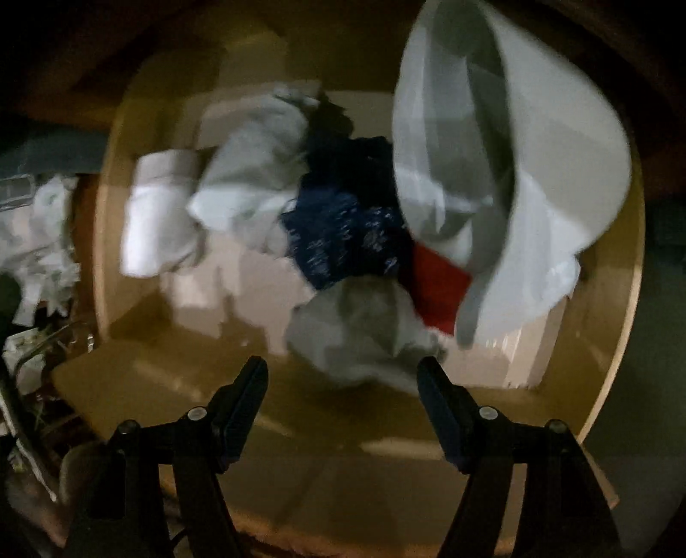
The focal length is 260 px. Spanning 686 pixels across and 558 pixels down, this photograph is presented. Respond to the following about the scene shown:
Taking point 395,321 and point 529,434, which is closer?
point 529,434

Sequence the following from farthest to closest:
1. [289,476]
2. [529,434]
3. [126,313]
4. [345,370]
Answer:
1. [126,313]
2. [345,370]
3. [289,476]
4. [529,434]

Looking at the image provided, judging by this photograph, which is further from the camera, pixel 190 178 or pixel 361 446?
pixel 190 178

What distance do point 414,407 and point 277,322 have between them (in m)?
0.112

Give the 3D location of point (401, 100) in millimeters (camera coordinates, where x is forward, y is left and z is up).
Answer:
(70, -19, 64)

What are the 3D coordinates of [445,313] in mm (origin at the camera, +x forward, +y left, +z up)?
(126, -51, -11)

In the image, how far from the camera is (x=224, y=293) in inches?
7.55

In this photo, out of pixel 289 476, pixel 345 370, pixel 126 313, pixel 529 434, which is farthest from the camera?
pixel 126 313

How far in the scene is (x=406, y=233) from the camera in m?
0.138

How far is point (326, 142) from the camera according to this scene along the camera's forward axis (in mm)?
126

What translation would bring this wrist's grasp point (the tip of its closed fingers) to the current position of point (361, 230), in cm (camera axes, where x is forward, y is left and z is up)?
(0.0, -0.8, 6.7)

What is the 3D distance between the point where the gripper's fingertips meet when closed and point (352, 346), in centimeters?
1.0

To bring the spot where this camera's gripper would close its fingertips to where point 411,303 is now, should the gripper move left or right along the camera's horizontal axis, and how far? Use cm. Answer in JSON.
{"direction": "right", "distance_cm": 3.4}

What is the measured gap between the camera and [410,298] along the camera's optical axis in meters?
0.137

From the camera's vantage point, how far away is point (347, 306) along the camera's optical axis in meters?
0.130

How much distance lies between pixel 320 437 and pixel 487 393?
0.126 meters

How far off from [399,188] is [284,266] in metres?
0.120

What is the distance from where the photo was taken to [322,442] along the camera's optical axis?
0.118 metres

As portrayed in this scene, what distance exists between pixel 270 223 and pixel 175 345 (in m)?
0.124

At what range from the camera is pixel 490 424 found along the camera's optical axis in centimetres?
6.5

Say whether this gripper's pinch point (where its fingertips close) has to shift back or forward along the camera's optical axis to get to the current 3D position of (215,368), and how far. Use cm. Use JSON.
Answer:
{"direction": "forward", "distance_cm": 2.9}

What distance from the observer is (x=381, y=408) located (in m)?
0.144

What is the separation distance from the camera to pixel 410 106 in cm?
7.0

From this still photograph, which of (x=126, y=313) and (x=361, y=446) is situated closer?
(x=361, y=446)

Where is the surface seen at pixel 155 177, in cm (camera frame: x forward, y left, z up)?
(13.4, 12.8, 7.8)

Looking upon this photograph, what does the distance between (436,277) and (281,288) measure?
0.108 metres

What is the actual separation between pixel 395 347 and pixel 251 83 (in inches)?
8.84
